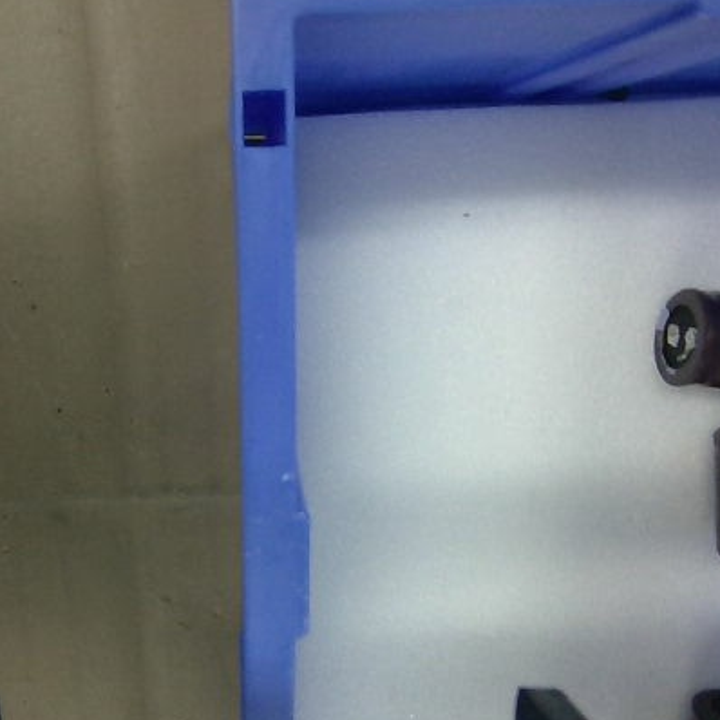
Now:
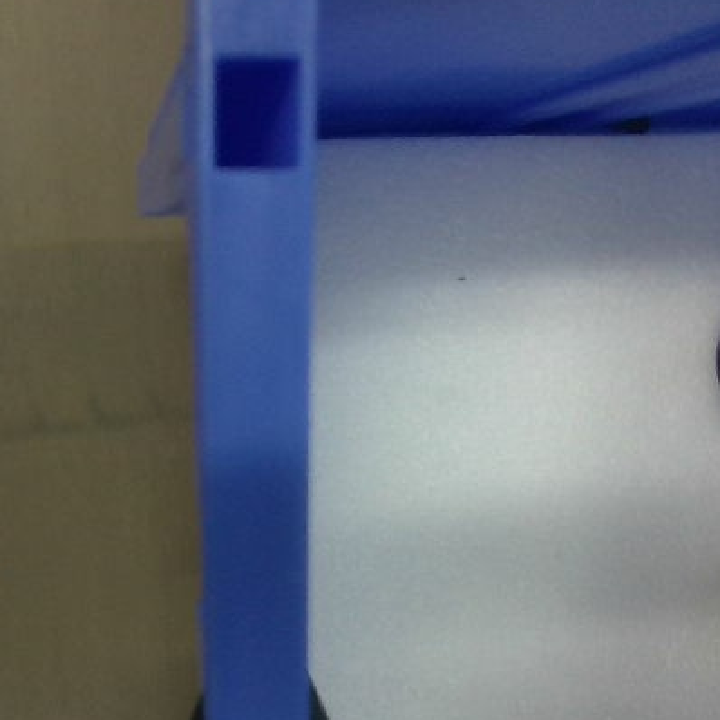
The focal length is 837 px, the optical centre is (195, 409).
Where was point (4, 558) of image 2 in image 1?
[234, 594]
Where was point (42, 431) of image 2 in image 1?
hidden
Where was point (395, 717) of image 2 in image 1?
out of view
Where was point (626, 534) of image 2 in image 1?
out of view
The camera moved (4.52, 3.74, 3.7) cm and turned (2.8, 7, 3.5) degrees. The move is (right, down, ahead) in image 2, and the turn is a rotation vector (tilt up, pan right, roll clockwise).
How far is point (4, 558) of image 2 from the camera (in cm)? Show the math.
Same point in image 1: (234, 594)
Lens distortion: small
With the camera's turn undone = (234, 594) rotated by (-2.8, -7, -3.5) degrees = (144, 638)
Parallax in x = 144 - 4 = 140 px
Pixels from centre = 144 - 195 = -51 px
Depth = (focal length · move right - pixels from centre · move ahead) / parallax = (837 · 4.52 - (-51) · 3.7) / 140 = (3783.24 - (-188.7)) / 140 = 3971.94 / 140 = 28.4 cm
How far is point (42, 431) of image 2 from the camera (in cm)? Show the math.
Same point in image 1: hidden, so can't triangulate
Depth ≈ 27.9 cm
